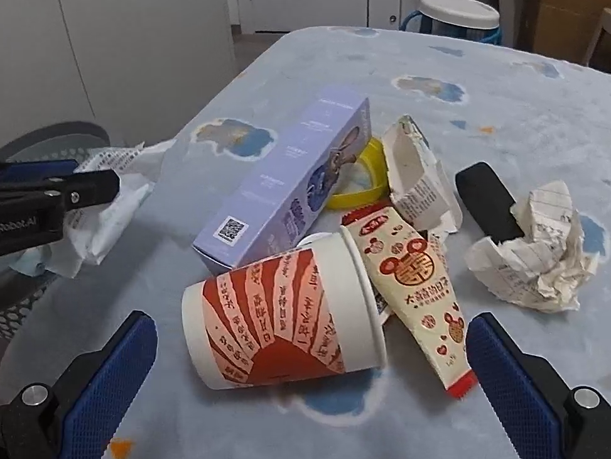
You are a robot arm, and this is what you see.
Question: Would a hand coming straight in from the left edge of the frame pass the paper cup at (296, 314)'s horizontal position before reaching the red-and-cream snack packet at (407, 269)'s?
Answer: Yes.

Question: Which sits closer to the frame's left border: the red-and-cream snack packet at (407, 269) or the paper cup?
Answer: The paper cup.

